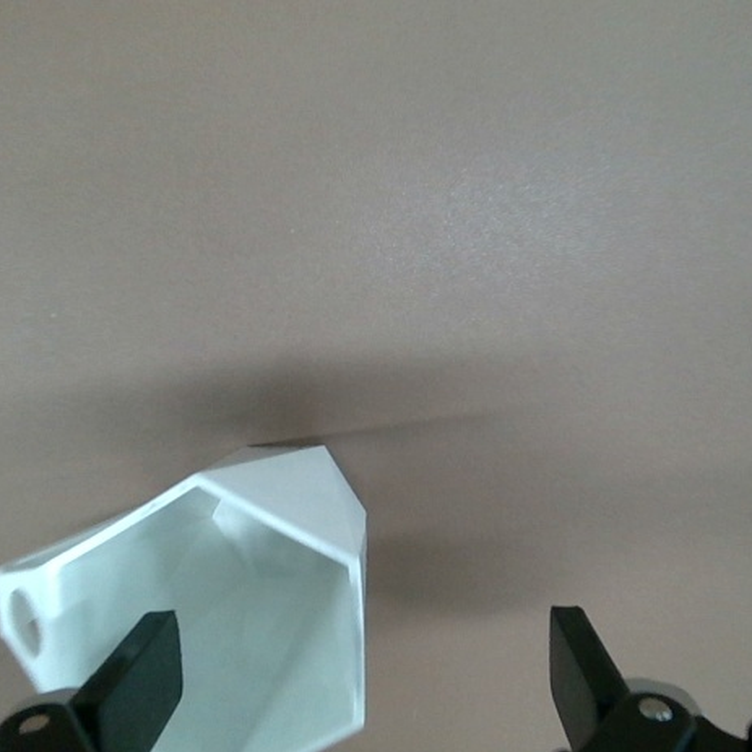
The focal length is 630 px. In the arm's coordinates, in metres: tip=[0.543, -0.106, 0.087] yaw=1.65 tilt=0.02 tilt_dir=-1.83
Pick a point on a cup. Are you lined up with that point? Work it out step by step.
Cup: pixel (233, 626)
Where the gripper would land: (382, 512)
Error right in the image ~ -0.051 m
Error up in the image ~ -0.028 m
Image right, in the arm's axes = (cos(yaw), sin(yaw)) = (cos(1.65), sin(1.65)) = (-0.079, 0.997)
Image up, in the arm's axes = (-sin(yaw), cos(yaw)) = (-0.997, -0.079)
Move = error right * image right + error up * image up = -0.051 * (-0.079, 0.997) + (-0.028) * (-0.997, -0.079) = (0.032, -0.049) m
Target = tip + move = (0.543, -0.106) + (0.032, -0.049) = (0.575, -0.155) m
Distance to move = sqrt(0.032**2 + (-0.049)**2) = 0.059 m
Lined up (within 0.02 m)? 0.059 >= 0.02, so no
